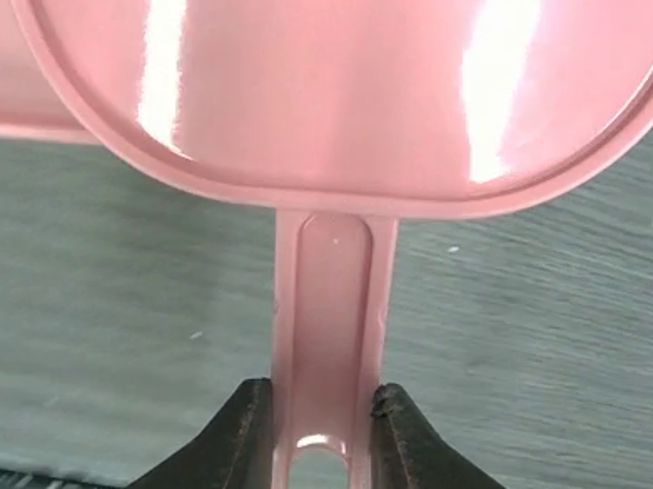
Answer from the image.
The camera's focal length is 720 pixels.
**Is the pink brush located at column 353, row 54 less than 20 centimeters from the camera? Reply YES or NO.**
YES.

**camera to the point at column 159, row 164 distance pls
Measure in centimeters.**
About 12.9 centimeters from the camera.

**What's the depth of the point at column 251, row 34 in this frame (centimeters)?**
The point at column 251, row 34 sits about 12.0 centimeters away.

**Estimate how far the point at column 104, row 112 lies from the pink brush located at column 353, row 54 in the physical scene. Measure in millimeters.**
Around 44 millimeters, point to point.

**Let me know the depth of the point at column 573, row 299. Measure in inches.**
About 10.3 inches.

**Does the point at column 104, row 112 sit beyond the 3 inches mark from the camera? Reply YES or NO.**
YES.

